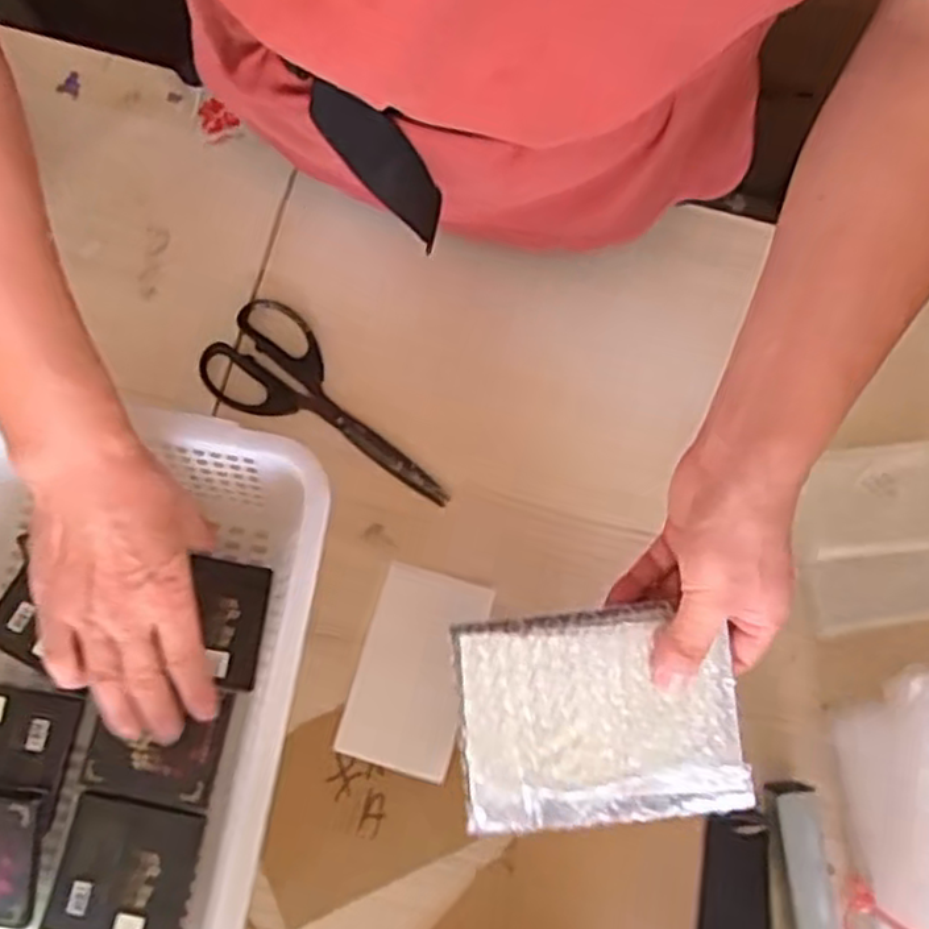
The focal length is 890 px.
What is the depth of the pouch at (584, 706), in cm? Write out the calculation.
Edge pixels: (460, 731), (737, 704)
Real span across the line of sight ≈ 15.7 cm
Apparent span = sqrt((737 - 460)^2 + (731 - 704)^2) = 278 px
Distance from the camera = focal length * real span / apparent span = 890 * 15.7 / 278 = 50.3 cm
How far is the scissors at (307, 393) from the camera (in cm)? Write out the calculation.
Edge pixels: (200, 379), (450, 496)
Real span across the line of sight ≈ 19.7 cm
Apparent span = sqrt((450 - 200)^2 + (496 - 379)^2) = 276 px
Distance from the camera = focal length * real span / apparent span = 890 * 19.7 / 276 = 63.5 cm
